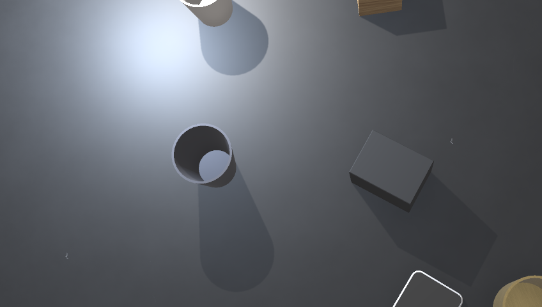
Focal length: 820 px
Work out how far pixel 196,134 is from the camera's viewpoint. In cm, please. Round it.
110 cm
In this picture, how far from the camera is the cup at pixel 204,156, in cm? Round it.
117 cm
Tell me the distance from the viewpoint to pixel 15,236. In cm, please. Round it.
118 cm
Let me know the depth of the box at pixel 390,171. In cm, please. Round it.
105 cm
Taking depth into account, what's the distance between the cup at pixel 204,156 and the box at pixel 390,171, in cm? Round it.
27 cm
In this picture, how far from the camera is pixel 214,22, in cm? Round it.
119 cm
